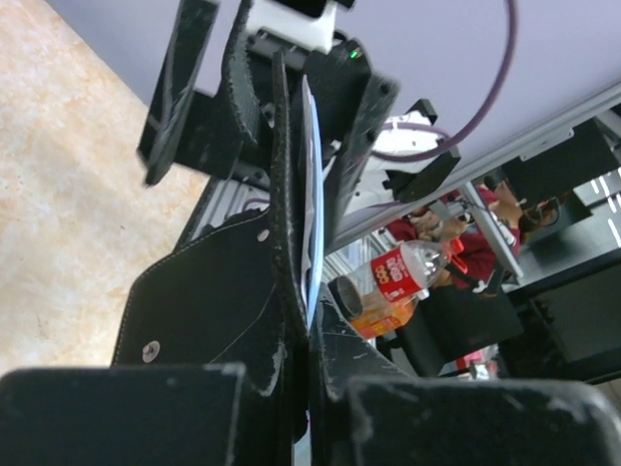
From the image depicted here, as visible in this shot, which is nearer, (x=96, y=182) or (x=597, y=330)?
(x=96, y=182)

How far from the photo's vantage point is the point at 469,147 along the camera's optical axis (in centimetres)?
88.7

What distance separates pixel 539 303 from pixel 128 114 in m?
4.860

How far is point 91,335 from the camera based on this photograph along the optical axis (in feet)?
1.661

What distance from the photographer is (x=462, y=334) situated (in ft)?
9.340

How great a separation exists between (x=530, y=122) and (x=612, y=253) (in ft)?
14.999

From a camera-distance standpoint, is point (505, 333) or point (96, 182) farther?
point (505, 333)

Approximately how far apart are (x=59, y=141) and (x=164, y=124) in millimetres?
479

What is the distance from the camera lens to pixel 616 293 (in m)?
4.353

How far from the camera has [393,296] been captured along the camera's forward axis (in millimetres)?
921

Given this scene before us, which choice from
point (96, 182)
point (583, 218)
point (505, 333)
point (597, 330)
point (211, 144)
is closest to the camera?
point (211, 144)

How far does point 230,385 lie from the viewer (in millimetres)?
35

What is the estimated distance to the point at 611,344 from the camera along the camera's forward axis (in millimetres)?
4161

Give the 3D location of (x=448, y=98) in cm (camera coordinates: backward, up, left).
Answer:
(-82.6, 25.6, -26.2)

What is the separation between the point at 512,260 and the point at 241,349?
1.166 m

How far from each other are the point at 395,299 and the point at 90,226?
0.610m

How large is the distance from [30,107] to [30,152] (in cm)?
7.9

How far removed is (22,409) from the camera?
0.032 meters

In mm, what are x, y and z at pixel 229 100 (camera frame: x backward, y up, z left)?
(-269, 83, 50)

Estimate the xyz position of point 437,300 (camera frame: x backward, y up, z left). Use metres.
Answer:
(-2.967, -0.458, -0.863)

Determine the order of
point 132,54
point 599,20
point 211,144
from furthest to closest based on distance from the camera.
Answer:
point 132,54, point 599,20, point 211,144

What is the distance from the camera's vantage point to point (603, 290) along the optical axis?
441.3cm
